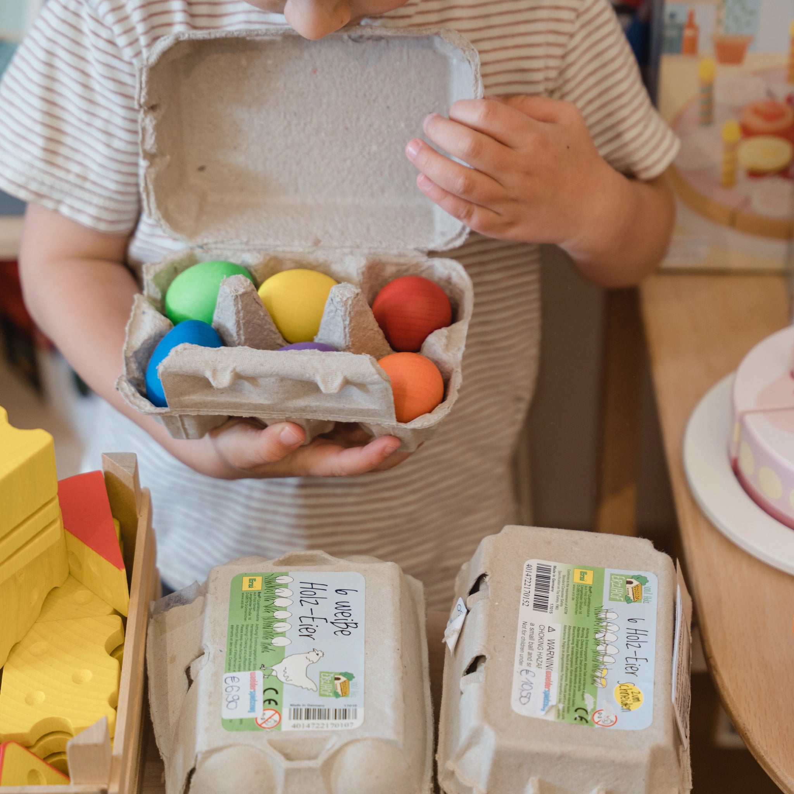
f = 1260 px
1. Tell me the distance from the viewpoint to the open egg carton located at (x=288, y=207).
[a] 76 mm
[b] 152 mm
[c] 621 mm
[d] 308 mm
[c]
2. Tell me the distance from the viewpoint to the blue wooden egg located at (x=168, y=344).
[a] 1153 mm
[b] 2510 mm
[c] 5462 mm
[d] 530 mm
[d]
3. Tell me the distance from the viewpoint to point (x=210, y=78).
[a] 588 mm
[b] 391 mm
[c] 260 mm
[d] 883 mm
[a]
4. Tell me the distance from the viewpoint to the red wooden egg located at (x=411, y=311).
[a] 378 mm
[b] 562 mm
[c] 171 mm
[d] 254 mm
[b]
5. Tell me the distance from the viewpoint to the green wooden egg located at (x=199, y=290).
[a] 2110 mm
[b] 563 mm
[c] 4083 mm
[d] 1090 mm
[b]
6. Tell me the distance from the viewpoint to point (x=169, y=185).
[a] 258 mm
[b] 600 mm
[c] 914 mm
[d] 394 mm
[b]
